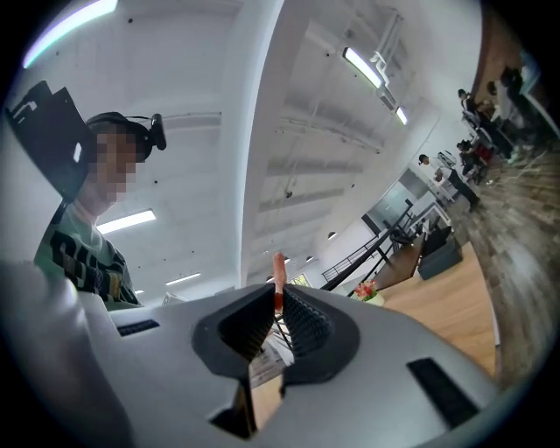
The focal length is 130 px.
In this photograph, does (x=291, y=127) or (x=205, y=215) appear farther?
(x=205, y=215)

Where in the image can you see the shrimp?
(277,269)

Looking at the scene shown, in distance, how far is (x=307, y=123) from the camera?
2.272m

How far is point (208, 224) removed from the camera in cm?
353.9

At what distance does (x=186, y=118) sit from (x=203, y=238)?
3463 mm

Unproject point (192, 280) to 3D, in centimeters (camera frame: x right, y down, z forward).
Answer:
(-355.0, 238.4, 443.9)

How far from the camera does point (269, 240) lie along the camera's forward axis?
223.99 inches

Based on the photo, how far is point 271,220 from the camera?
4.899 meters

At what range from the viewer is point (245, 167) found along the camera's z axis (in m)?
1.118

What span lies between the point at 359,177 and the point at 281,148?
482.1cm

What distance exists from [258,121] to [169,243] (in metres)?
4.243

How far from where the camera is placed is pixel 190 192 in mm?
2500

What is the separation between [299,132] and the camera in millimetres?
2416

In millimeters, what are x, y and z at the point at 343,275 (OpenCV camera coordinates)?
(682, 594, 1306)

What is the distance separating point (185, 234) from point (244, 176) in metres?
3.367

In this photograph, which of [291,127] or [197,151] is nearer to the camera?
[197,151]

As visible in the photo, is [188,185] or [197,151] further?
[188,185]

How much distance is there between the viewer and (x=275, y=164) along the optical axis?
300.3cm
